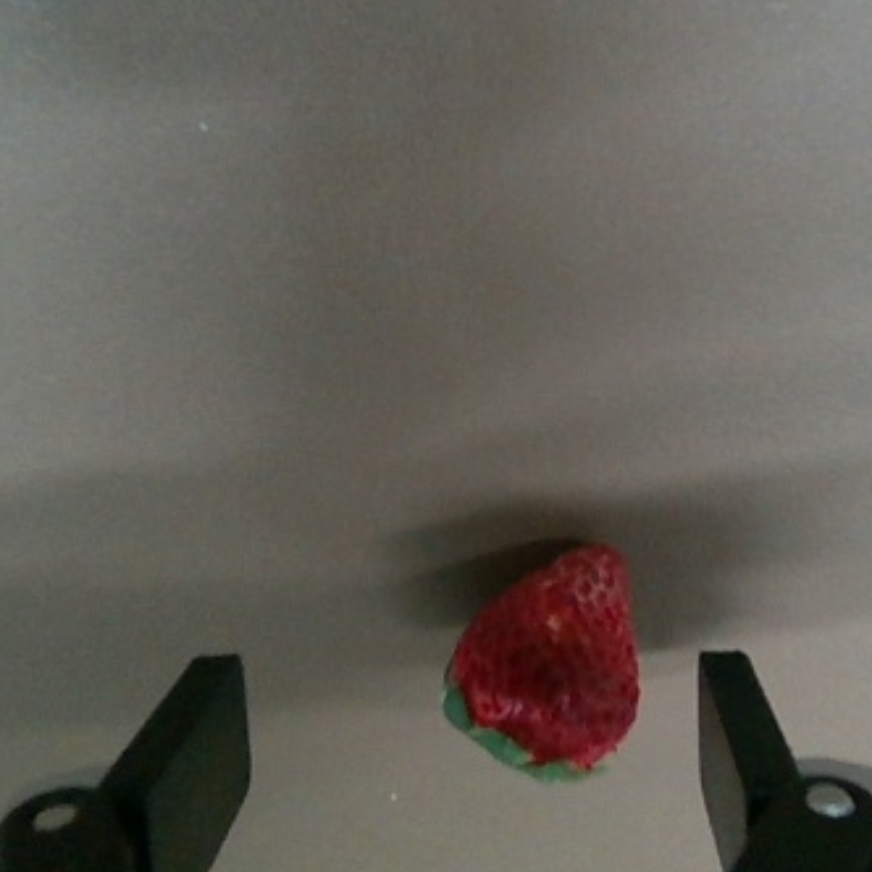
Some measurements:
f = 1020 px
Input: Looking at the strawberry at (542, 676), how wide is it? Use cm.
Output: A grasp on the strawberry at (542, 676) requires a jaw opening of about 3.2 cm.
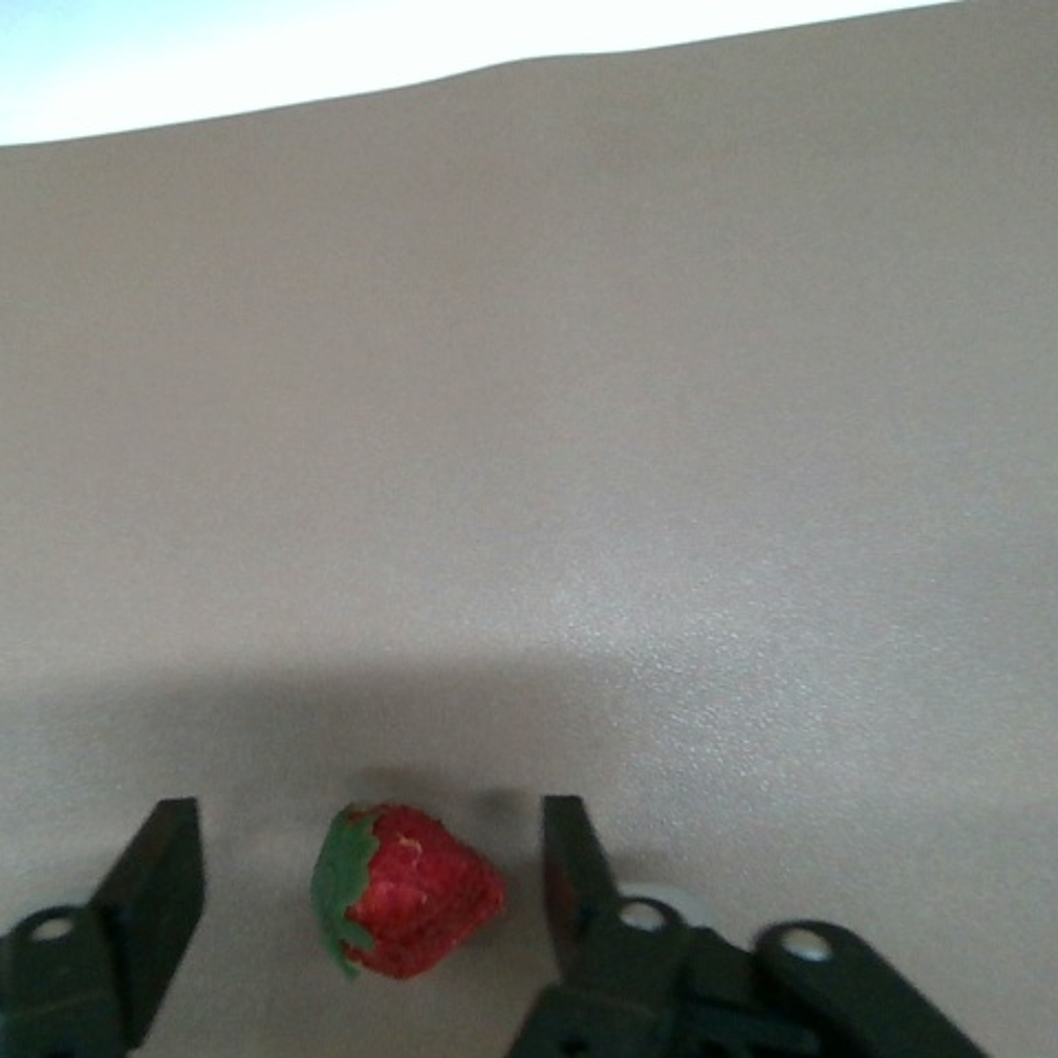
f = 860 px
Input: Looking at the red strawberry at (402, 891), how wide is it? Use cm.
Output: A grasp on the red strawberry at (402, 891) requires a jaw opening of about 2.8 cm.
